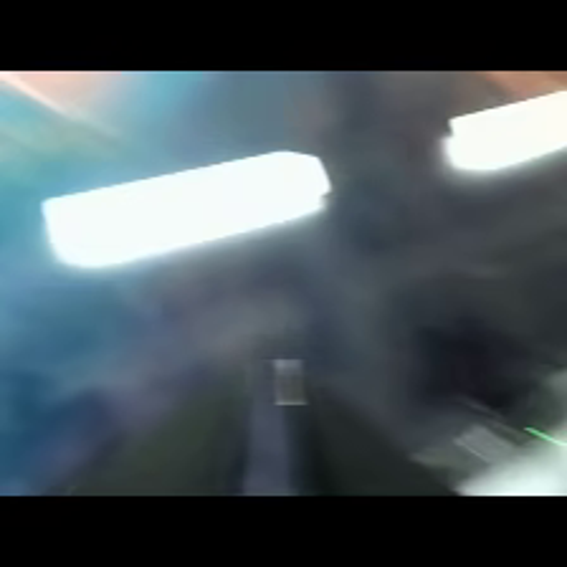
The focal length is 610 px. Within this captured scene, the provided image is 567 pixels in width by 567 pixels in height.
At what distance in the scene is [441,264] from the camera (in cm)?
43.6

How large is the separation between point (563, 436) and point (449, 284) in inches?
5.66

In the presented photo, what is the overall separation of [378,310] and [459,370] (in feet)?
0.26

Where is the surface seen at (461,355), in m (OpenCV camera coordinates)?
(0.143, 0.045, 0.440)

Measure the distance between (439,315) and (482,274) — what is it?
49 millimetres

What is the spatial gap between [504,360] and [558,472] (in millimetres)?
86

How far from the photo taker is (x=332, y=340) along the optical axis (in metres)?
0.40

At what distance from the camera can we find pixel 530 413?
1.479ft

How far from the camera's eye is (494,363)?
1.475 ft

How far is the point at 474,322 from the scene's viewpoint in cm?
44.7

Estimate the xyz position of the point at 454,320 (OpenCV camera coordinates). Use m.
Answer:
(0.138, 0.019, 0.441)

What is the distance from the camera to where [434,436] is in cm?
41.8

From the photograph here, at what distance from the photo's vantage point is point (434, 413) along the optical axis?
42.2 cm

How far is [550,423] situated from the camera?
1.485 feet

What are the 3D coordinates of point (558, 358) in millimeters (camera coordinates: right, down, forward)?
(227, 50, 471)

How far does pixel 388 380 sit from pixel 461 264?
10.5 centimetres

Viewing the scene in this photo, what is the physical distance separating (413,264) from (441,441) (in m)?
0.12

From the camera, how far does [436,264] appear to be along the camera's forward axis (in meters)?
0.43
